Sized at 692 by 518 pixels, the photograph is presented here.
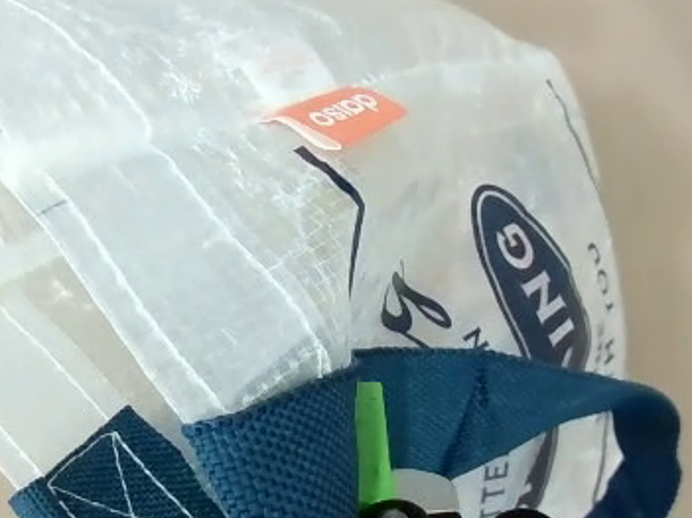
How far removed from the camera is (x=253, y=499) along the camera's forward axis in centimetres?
9.0

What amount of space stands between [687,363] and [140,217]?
0.33 meters

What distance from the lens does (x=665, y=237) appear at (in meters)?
0.34

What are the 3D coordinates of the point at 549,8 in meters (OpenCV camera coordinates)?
(0.105, -0.126, 0.339)

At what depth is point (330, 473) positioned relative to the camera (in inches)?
3.88

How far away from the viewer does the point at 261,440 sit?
0.09 m

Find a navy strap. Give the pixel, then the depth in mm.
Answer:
(290,515), 92 mm

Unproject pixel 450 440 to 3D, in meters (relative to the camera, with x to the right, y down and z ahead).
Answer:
(0.023, 0.038, 0.149)

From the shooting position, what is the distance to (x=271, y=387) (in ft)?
0.33

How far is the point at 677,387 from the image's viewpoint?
35.0 cm

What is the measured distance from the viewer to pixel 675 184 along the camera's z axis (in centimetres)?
33.6

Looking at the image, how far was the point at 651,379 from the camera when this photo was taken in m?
0.35

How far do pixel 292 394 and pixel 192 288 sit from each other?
0.82 inches

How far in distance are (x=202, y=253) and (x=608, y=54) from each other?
0.974 ft
